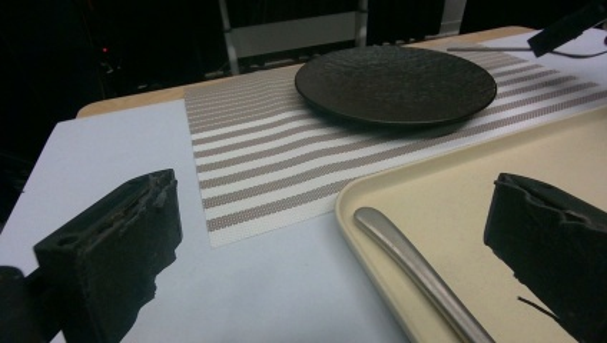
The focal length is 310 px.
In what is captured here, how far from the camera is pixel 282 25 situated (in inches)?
65.13

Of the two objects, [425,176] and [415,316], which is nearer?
[415,316]

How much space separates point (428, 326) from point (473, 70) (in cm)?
30.1

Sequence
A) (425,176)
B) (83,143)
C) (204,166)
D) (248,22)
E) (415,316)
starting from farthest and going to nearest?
(248,22) > (83,143) > (204,166) > (425,176) > (415,316)

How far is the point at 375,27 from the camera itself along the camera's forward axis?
229.1 centimetres

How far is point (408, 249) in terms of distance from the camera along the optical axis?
7.09 inches

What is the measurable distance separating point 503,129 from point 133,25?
1.71m

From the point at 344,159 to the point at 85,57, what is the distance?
52.16 inches

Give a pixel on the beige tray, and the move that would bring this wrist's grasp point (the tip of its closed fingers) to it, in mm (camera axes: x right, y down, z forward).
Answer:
[460, 177], offset (107, -3, 118)

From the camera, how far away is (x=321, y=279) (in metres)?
0.17

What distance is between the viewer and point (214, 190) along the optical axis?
9.38 inches

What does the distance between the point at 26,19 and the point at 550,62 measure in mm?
1465

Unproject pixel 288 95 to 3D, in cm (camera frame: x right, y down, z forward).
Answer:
(-1.8, -9.1, 36.7)

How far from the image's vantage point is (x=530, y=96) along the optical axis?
0.34 meters

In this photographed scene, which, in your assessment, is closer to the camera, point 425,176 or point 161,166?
point 425,176

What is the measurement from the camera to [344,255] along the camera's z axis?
18.7 centimetres

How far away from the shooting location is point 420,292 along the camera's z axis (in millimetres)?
162

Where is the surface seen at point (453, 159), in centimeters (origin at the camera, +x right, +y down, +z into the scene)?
(11.6, -1.0, 24.0)

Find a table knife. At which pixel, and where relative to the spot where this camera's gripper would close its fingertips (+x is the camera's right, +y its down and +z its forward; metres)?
(417, 266), offset (0.053, 0.045, 0.057)
